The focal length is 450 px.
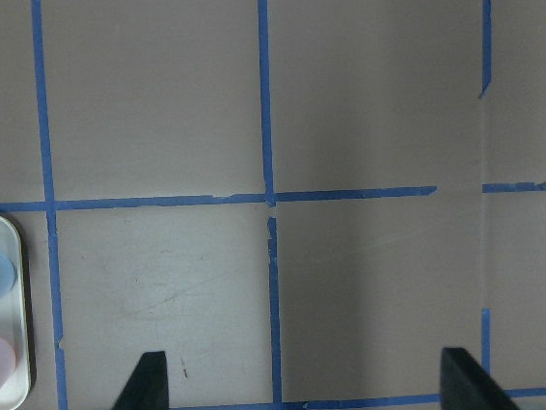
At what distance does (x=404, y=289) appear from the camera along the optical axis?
509 mm

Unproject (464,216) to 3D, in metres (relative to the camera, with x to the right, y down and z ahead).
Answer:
(0.215, 0.013, 0.505)

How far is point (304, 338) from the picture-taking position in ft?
1.671

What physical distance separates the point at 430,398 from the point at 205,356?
263mm

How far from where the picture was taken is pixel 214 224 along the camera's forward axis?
494 millimetres

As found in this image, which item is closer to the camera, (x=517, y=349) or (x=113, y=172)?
(x=113, y=172)

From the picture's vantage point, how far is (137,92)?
1.571ft

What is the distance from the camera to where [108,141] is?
482 millimetres

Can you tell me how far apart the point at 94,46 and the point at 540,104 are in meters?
0.492

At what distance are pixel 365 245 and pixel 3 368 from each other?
0.406 meters

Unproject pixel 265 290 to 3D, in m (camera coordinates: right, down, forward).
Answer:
(-0.008, 0.096, 0.503)

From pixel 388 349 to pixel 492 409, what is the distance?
42.5 centimetres

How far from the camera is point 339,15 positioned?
481mm

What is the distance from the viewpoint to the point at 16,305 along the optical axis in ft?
1.602

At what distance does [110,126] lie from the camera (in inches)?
18.93

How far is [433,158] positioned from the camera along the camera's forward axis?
498mm

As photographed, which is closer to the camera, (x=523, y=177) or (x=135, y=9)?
(x=135, y=9)

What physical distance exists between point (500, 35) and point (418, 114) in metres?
0.124

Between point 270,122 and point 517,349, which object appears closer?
point 270,122

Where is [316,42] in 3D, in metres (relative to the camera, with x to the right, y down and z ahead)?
(0.047, -0.175, 0.482)

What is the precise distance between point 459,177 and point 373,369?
23.8cm
